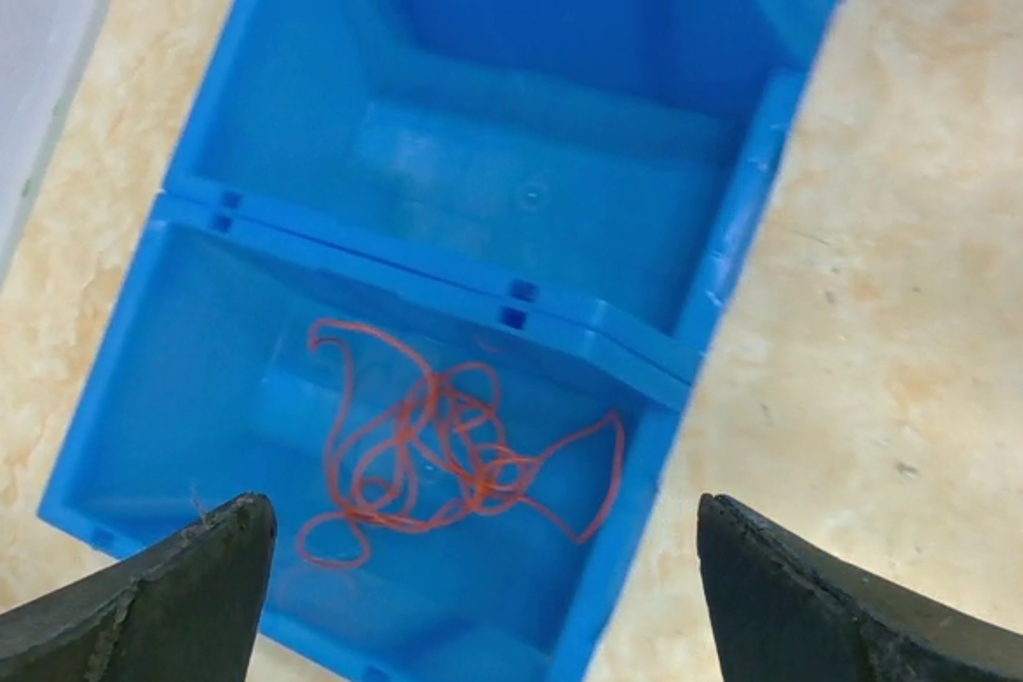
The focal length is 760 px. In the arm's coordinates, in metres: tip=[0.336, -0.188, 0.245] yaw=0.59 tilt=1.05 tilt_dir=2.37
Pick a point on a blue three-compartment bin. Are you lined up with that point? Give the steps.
Blue three-compartment bin: pixel (473, 170)
Where the gripper would land if lowered straight down: (623, 521)
Offset right in the picture ≈ -0.083 m
Offset up in the picture ≈ 0.187 m
Picture right, in the arm's axes = (cos(yaw), sin(yaw)) = (cos(0.59), sin(0.59)) = (0.831, 0.556)
Picture up, in the arm's axes = (-sin(yaw), cos(yaw)) = (-0.556, 0.831)
Move = offset right × picture right + offset up × picture up = -0.083 × (0.831, 0.556) + 0.187 × (-0.556, 0.831) = (-0.173, 0.109) m
New position = tip + move = (0.336, -0.188) + (-0.173, 0.109) = (0.163, -0.079) m
Length of the move = √((-0.173)² + 0.109²) = 0.204 m
Lined up (within 0.02 m)? 0.204 ≥ 0.02, so no
